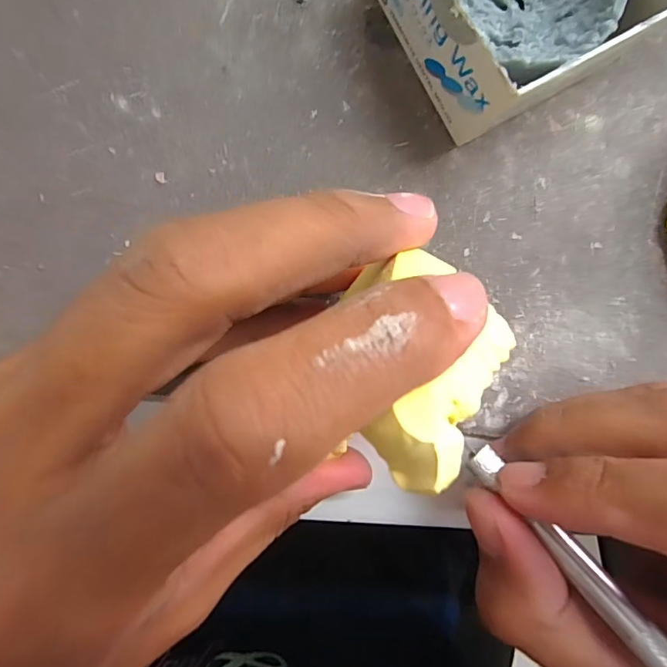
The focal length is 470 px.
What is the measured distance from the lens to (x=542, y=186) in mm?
140

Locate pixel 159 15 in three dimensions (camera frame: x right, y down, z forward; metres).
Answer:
(-0.047, -0.086, 0.125)

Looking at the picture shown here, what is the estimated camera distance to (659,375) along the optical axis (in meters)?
0.152

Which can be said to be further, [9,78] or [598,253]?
[598,253]

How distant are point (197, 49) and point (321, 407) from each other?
116 millimetres

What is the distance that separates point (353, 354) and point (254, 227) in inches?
1.05

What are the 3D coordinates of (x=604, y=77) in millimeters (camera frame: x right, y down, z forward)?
(84, -79, 140)

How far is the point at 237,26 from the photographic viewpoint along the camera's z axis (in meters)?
0.127

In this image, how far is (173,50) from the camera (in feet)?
0.415

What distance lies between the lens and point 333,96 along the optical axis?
0.132 metres

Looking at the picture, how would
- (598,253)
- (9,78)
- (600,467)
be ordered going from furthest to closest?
(598,253) → (9,78) → (600,467)

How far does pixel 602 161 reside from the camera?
0.467 ft

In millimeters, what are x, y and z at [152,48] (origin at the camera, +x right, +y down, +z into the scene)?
(-49, -77, 125)

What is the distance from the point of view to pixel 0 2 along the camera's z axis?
12.0 cm

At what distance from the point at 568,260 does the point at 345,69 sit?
8.8cm

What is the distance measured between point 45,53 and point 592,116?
0.512ft

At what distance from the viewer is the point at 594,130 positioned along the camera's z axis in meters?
0.141

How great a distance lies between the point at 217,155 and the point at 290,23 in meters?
0.042

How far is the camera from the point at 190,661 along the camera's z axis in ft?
0.837

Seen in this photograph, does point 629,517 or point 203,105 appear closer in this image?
point 629,517

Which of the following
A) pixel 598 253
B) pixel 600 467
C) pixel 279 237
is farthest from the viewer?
pixel 598 253

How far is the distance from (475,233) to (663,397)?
6.5 cm

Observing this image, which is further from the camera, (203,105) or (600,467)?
(203,105)
